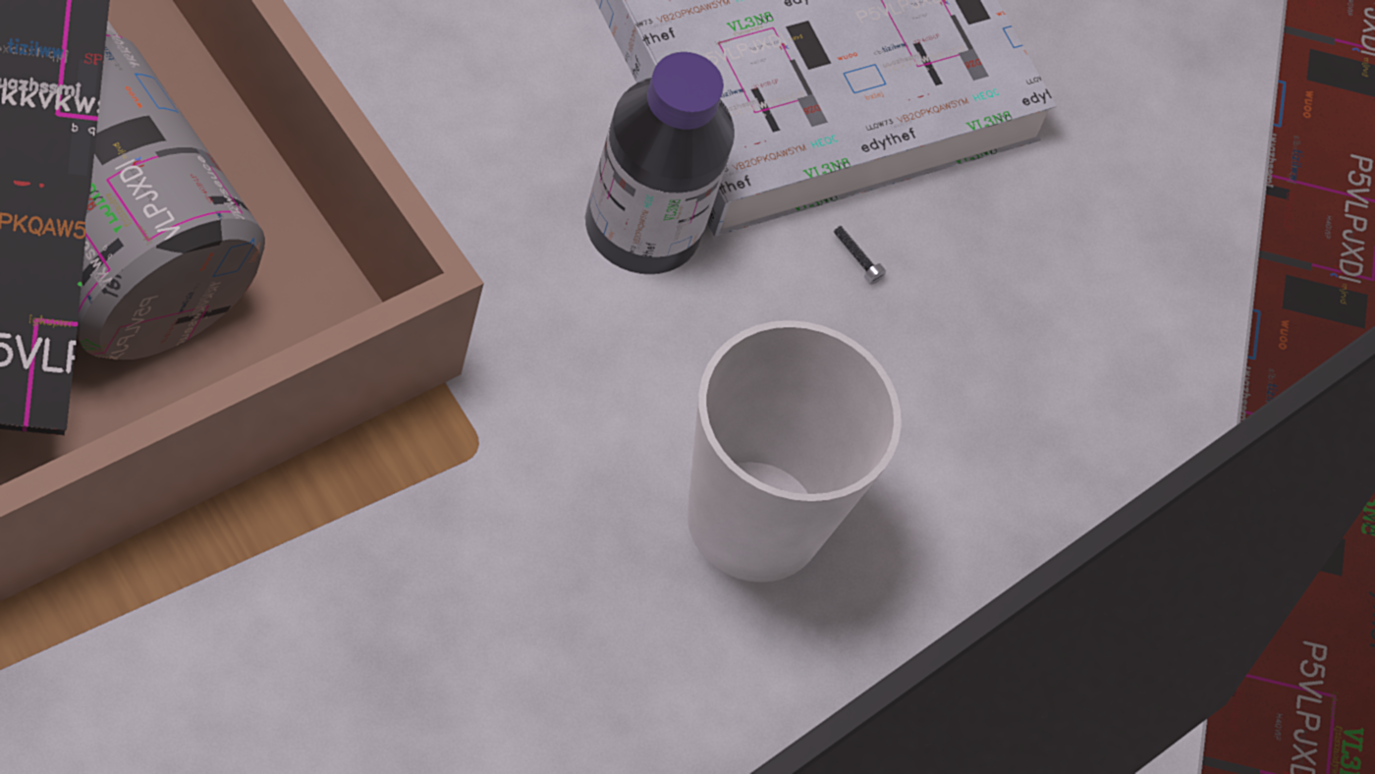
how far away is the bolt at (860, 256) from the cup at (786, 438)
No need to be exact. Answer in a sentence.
I get 0.1 metres.

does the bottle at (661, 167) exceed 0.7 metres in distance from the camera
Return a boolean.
true

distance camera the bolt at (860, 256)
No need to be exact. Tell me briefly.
Close to 1.7 metres.

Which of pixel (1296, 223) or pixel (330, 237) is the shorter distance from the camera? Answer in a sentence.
It looks like pixel (330, 237) is nearer.

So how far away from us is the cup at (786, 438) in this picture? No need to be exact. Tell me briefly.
1.6 metres.

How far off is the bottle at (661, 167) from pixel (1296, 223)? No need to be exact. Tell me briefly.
About 1.2 metres apart.

